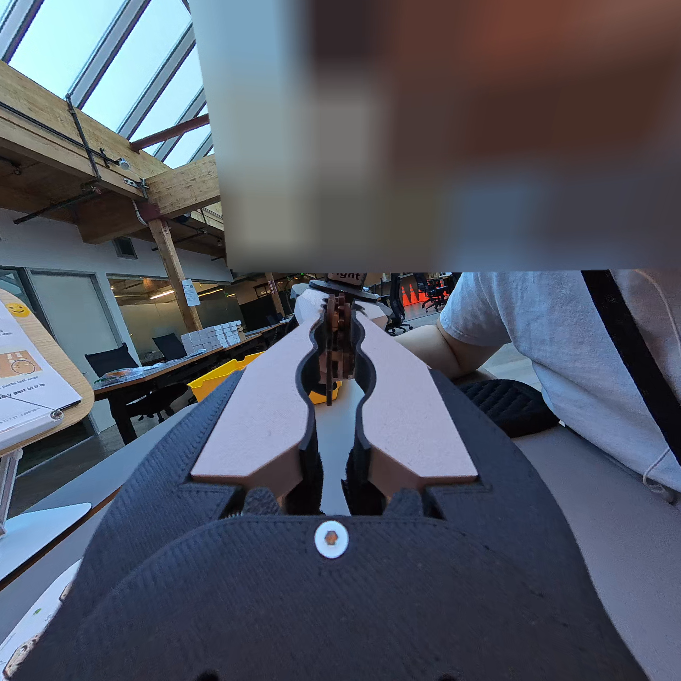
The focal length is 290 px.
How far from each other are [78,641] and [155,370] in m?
2.783

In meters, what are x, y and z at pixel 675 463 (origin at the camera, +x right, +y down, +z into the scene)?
(0.215, 0.079, 0.183)

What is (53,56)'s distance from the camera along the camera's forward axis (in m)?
3.180

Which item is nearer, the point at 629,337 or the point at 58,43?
the point at 629,337

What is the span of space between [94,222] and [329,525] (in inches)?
243.51

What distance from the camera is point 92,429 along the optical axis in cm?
401.1

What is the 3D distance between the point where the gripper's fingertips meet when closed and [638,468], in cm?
25.0

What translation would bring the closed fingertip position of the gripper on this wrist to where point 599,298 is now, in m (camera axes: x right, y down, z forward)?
(0.179, -0.015, 0.044)

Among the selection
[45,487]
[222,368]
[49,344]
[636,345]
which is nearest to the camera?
[636,345]

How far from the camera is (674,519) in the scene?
0.181 m

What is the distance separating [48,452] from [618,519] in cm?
519.9

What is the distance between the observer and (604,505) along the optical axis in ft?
0.663

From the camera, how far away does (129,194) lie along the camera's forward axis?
4.068m

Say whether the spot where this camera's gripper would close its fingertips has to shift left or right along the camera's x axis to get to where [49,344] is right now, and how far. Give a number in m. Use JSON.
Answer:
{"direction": "left", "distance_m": 0.425}

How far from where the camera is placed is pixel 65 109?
131.11 inches

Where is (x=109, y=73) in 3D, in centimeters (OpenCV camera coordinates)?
(-295.4, -340.7, 364.7)

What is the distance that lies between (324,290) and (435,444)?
0.223 m

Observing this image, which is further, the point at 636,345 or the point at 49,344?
the point at 49,344

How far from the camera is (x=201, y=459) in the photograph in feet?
0.223

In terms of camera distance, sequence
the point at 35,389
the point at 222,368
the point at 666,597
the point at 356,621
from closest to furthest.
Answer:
the point at 356,621
the point at 666,597
the point at 35,389
the point at 222,368

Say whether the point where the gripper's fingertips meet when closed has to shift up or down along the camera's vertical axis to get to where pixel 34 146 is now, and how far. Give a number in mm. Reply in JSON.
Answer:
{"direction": "up", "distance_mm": 1940}

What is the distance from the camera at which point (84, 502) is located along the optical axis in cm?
41.4

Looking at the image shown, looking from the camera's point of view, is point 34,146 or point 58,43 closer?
point 34,146

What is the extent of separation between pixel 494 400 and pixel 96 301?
19.514 feet

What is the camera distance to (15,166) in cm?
334.1

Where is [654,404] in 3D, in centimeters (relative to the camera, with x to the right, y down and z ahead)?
(19.4, 4.0, 17.7)

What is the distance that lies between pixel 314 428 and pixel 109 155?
5428 mm
